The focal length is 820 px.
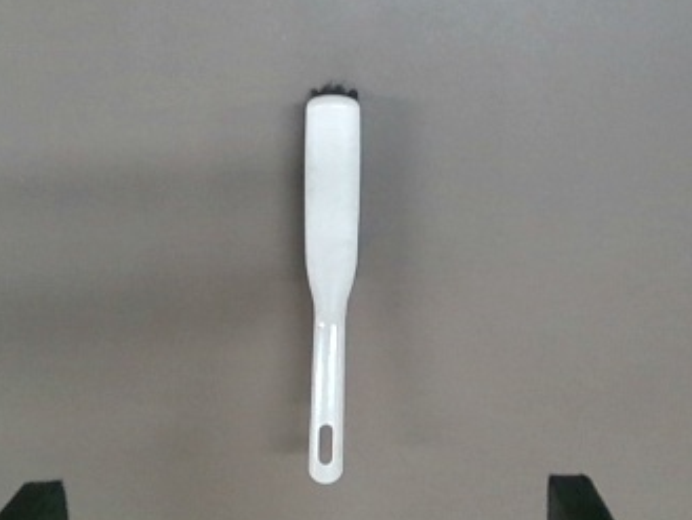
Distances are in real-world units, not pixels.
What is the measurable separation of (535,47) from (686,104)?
12.4 centimetres

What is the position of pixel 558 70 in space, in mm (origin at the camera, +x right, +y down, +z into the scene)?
(159, -141, 595)

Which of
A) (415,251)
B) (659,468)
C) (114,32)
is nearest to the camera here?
(114,32)

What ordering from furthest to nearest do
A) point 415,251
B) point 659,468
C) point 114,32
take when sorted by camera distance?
1. point 659,468
2. point 415,251
3. point 114,32

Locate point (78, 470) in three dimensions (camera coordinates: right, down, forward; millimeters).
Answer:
(-220, 172, 689)

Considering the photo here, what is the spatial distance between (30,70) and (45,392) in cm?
25.7

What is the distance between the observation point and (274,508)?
2.290ft

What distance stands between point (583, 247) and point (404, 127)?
0.169 metres

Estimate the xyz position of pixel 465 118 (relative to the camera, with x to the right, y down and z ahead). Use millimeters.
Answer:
(91, -107, 606)

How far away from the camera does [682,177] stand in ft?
2.023

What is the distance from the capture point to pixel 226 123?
0.608 metres

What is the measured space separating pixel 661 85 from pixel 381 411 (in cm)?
33.6

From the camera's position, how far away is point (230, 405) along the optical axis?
67.2cm

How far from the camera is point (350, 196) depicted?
578 mm

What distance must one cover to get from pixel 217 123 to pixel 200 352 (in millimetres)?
184

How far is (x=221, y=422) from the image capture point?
67.6 centimetres

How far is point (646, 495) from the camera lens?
69.2 cm

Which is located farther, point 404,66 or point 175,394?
point 175,394

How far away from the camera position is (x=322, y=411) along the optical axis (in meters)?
0.598

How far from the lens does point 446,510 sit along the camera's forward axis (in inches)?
27.46

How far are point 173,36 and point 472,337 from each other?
0.327 meters

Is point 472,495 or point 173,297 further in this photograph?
point 472,495
